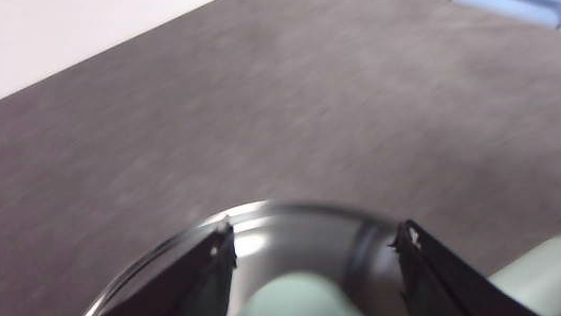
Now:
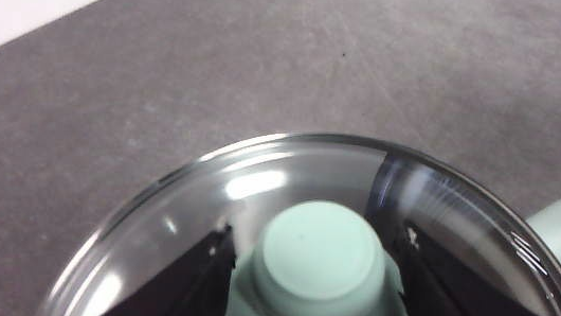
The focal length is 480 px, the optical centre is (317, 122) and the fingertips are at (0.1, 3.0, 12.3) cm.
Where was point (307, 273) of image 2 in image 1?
out of view
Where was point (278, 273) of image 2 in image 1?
out of view
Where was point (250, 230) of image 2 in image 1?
[239, 289]
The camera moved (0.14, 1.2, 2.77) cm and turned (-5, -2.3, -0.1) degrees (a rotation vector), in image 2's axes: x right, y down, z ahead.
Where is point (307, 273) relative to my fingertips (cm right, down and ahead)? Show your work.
Same point in image 1: out of view, so can't triangulate
Estimated depth ≈ 10.7 cm
Right of the camera = (x - centre x) * depth / focal length = (307 - 317) * 10.7 / 480 = -0.2 cm
Down from the camera = (y - centre y) * depth / focal length = (273 - 122) * 10.7 / 480 = 3.4 cm
Offset = (right, down, depth) - fingertips = (-0.2, 3.4, 10.7) - (0.1, 3.0, 12.3) = (-0.3, 0.4, -1.6) cm
If I closed now, would that point be between the fingertips? yes
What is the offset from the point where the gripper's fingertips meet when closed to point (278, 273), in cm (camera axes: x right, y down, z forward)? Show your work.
Same point in image 1: out of view, so can't triangulate
Estimated depth ≈ 10.7 cm
Right of the camera = (x - centre x) * depth / focal length = (278 - 317) * 10.7 / 480 = -0.9 cm
Down from the camera = (y - centre y) * depth / focal length = (273 - 122) * 10.7 / 480 = 3.4 cm
Offset = (right, down, depth) - fingertips = (-0.9, 3.4, 10.7) - (0.1, 3.0, 12.3) = (-1.0, 0.4, -1.6) cm
If I closed now, would that point be between the fingertips? yes
